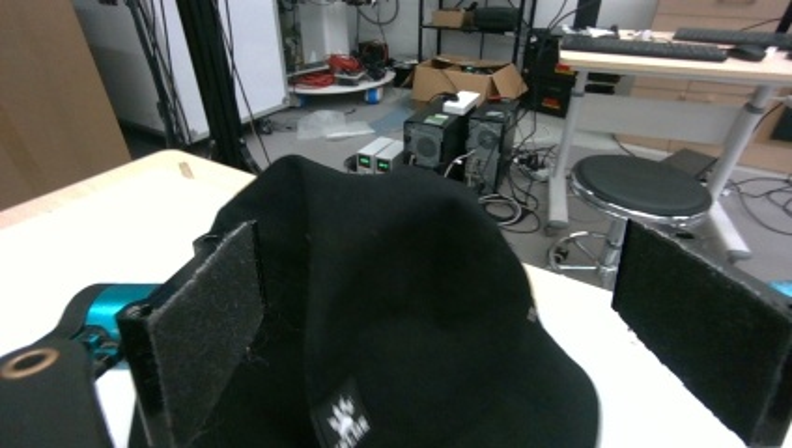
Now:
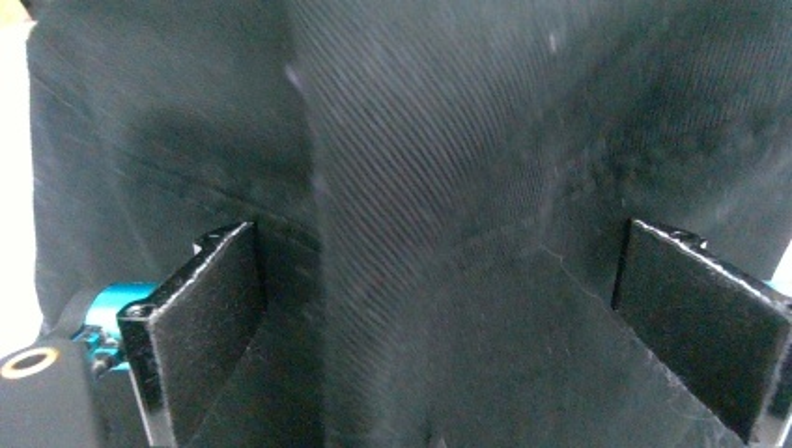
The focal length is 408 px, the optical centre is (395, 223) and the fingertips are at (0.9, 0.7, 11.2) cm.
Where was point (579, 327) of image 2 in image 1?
[437, 358]
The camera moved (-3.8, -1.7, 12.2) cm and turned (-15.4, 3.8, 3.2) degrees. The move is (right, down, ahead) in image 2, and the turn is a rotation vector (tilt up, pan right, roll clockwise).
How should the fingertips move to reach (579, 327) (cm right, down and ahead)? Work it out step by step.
Match in image 1: (437, 358)
Lens distortion: small
Without the rotation = (437, 358) rotated by (15.4, -3.8, -3.2) degrees = (412, 242)
Disparity in x = 412 - 579 = -167 px
Pixels from centre = 412 - 395 = 17 px
Depth = (focal length · move right - pixels from centre · move ahead) / disparity = (408 · (-3.8) - 17 · 12.2) / (-167) = (-1550.4 - 207.4) / (-167) = -1757.8 / (-167) = 10.5 cm
Right of the camera = (x - centre x) · depth / focal length = (579 - 395) · 10.5 / 408 = 4.7 cm
Down from the camera = (y - centre y) · depth / focal length = (327 - 223) · 10.5 / 408 = 2.7 cm
Offset = (right, down, depth) - fingertips = (4.7, 2.7, 10.5) - (0.9, 0.7, 11.2) = (3.8, 2.0, -0.7) cm
Between the fingers? maybe
